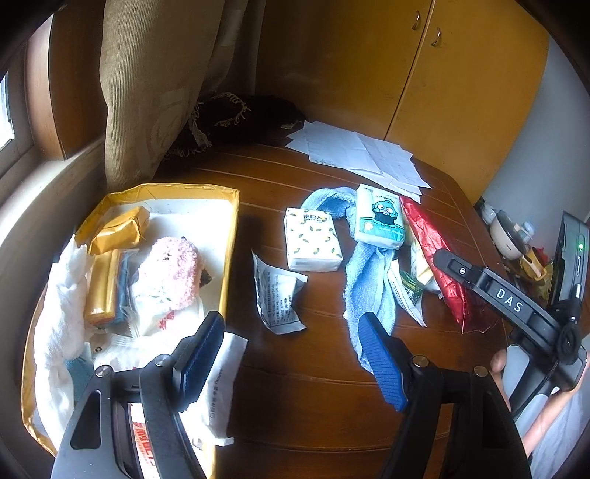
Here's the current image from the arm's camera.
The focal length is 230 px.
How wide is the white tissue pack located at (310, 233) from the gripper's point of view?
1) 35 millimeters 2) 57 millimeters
2

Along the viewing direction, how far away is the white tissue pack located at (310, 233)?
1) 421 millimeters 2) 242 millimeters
2

